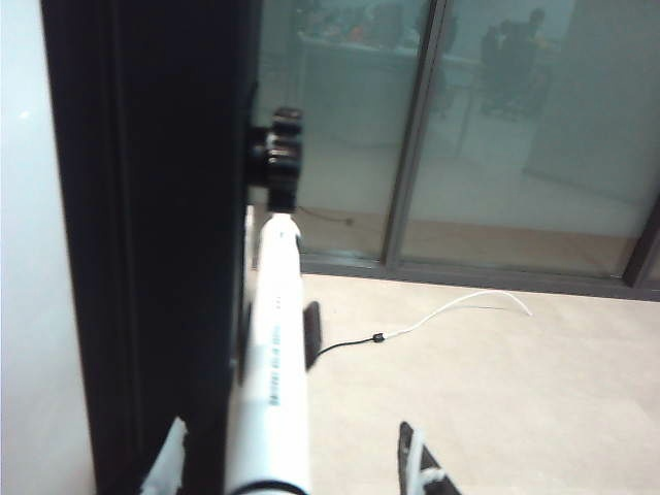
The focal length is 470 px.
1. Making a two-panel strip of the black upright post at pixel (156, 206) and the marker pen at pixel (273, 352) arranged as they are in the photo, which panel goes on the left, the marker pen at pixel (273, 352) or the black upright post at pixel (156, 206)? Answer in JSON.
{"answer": "the black upright post"}
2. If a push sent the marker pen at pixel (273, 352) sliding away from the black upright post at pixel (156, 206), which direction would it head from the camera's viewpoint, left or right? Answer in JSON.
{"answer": "right"}
